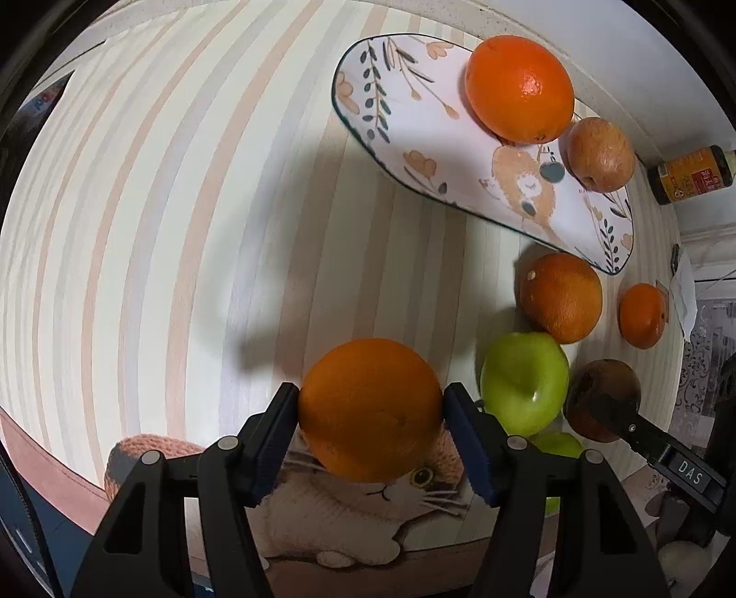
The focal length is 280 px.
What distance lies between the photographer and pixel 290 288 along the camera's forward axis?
14.1 centimetres

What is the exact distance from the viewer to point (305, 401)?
10.4 cm

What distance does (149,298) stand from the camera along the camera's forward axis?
0.12m

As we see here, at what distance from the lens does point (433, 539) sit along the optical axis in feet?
0.51

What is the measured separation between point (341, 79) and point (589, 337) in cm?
26.1

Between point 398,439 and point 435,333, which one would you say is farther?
point 435,333

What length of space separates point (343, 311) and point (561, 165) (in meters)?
0.22

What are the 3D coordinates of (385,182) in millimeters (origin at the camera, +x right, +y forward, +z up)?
(9, 152, 76)

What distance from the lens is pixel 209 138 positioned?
0.428 ft

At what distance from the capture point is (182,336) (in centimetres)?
12.9

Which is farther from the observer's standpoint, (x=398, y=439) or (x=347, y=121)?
(x=347, y=121)

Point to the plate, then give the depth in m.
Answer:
(441,152), 0.151 m

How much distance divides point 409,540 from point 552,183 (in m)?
0.29

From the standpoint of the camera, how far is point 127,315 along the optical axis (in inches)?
4.76

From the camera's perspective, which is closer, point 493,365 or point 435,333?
point 493,365

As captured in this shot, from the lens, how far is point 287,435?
0.09 metres

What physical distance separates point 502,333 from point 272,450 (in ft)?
0.48

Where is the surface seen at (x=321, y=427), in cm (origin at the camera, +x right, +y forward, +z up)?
(-1.8, 9.9, -4.3)
